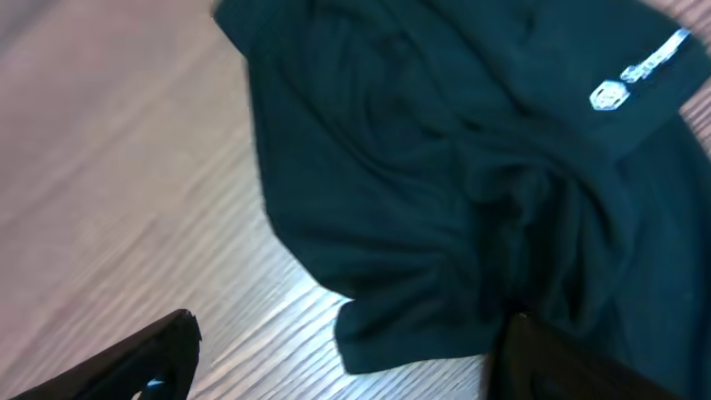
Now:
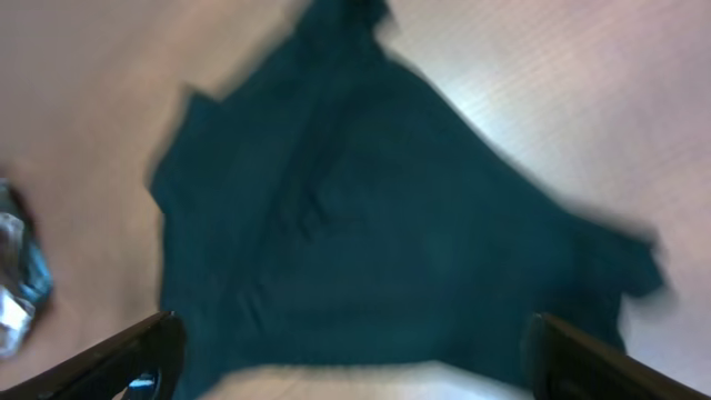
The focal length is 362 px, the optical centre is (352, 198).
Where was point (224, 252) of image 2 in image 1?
out of view
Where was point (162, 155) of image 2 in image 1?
out of view
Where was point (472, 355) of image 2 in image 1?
out of view
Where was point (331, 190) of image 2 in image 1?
out of view
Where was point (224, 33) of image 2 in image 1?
out of view
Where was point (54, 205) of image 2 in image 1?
out of view
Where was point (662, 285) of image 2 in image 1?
out of view
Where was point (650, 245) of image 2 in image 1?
out of view
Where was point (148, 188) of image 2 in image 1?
out of view
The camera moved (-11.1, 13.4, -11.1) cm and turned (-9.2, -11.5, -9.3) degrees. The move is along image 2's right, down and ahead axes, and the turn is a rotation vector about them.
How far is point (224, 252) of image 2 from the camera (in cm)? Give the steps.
Match in image 1: out of view, so can't triangulate
Depth ≈ 47.6 cm
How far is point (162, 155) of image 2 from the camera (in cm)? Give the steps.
Match in image 1: out of view, so can't triangulate
Depth ≈ 52.7 cm
